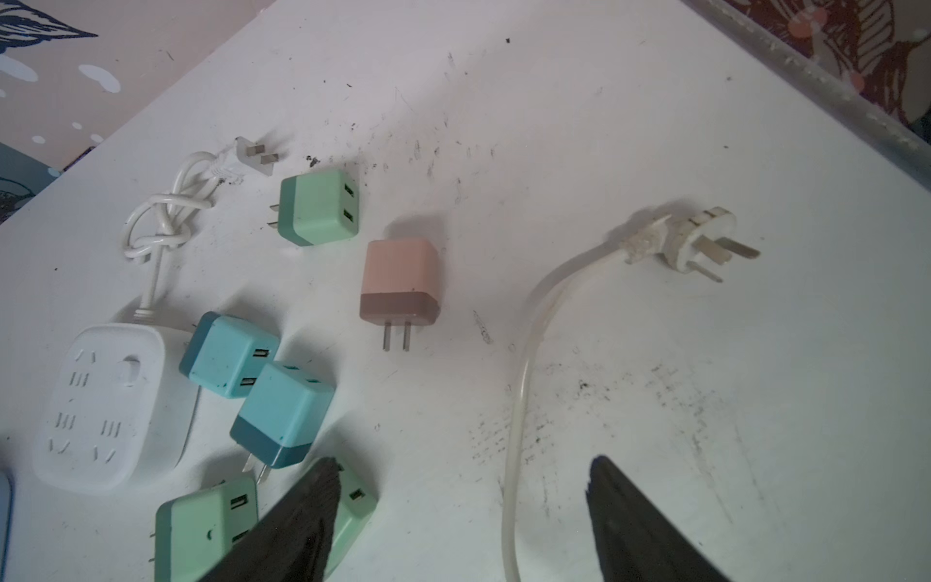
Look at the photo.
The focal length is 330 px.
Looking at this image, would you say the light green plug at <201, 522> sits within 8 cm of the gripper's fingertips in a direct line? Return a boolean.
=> false
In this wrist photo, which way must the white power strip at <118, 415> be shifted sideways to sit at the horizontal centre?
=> right
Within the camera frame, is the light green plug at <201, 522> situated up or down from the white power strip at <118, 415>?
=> down
